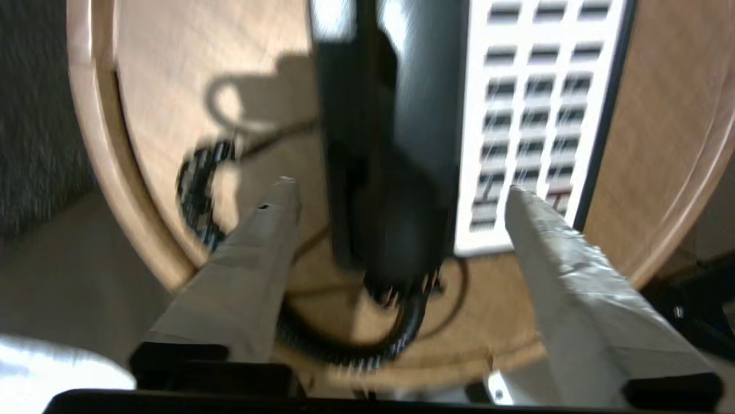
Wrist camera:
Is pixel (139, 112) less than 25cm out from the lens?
Yes
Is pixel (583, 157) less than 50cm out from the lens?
Yes
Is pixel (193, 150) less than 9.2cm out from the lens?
No
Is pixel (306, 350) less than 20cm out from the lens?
No
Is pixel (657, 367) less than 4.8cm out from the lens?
No
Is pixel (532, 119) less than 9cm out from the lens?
No
